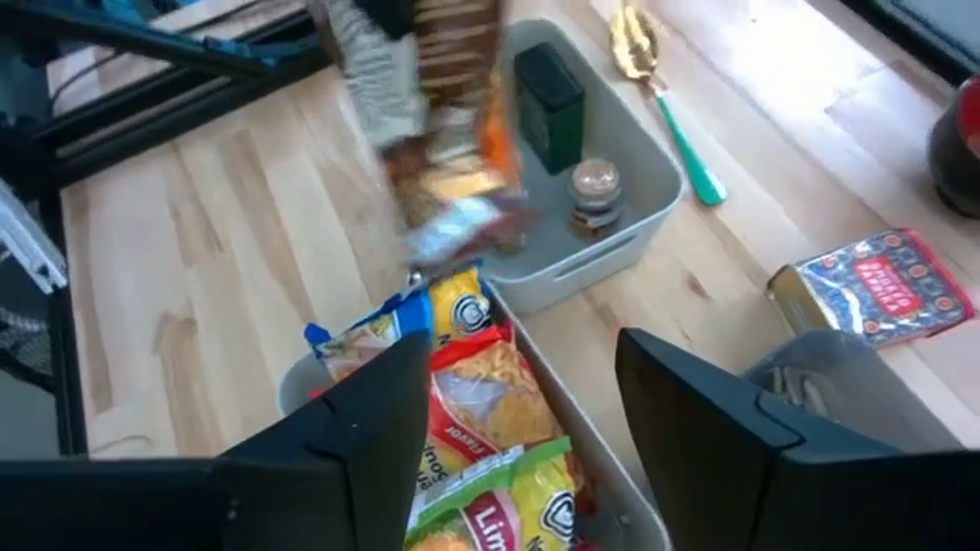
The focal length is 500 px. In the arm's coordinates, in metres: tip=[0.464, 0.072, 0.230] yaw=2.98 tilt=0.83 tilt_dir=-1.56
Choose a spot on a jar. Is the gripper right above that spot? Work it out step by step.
Jar: at (591, 193)
Where the gripper would land: (564, 436)
Gap right in the image ≈ 0.025 m
Gap up in the image ≈ 0.159 m
Image right, in the arm's axes = (cos(yaw), sin(yaw)) = (cos(2.98), sin(2.98)) = (-0.987, 0.161)
Image up, in the arm's axes = (-sin(yaw), cos(yaw)) = (-0.161, -0.987)
Move = gap right · image right + gap up · image up = 0.025 · (-0.987, 0.161) + 0.159 · (-0.161, -0.987) = (-0.050, -0.153) m
Goal = tip + move = (0.464, 0.072) + (-0.050, -0.153) = (0.414, -0.081) m
Distance to move = √((-0.050)² + (-0.153)²) = 0.161 m
Lined up (within 0.02 m)? 0.161 ≥ 0.02, so no
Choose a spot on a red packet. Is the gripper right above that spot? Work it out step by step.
Red packet: at (879, 283)
Where the gripper would land: (564, 436)
Gap right in the image ≈ 0.192 m
Gap up in the image ≈ 0.094 m
Image right, in the arm's axes = (cos(yaw), sin(yaw)) = (cos(2.98), sin(2.98)) = (-0.987, 0.161)
Image up, in the arm's axes = (-sin(yaw), cos(yaw)) = (-0.161, -0.987)
Move = gap right · image right + gap up · image up = 0.192 · (-0.987, 0.161) + 0.094 · (-0.161, -0.987) = (-0.205, -0.062) m
Goal = tip + move = (0.464, 0.072) + (-0.205, -0.062) = (0.259, 0.010) m
Distance to move = √((-0.205)² + (-0.062)²) = 0.214 m
Lined up (within 0.02 m)? 0.214 ≥ 0.02, so no
